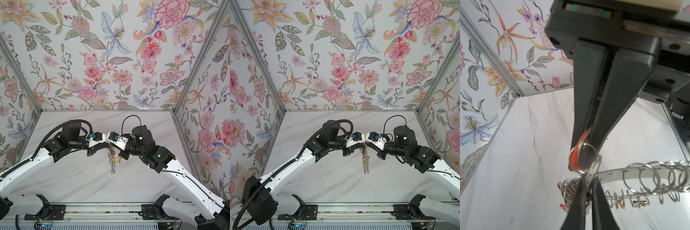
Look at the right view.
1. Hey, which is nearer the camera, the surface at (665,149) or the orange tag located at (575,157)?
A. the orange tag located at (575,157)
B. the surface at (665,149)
A.
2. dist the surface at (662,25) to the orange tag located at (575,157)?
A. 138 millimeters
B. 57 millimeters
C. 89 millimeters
C.
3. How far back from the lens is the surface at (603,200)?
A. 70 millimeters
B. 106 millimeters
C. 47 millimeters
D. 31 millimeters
A.
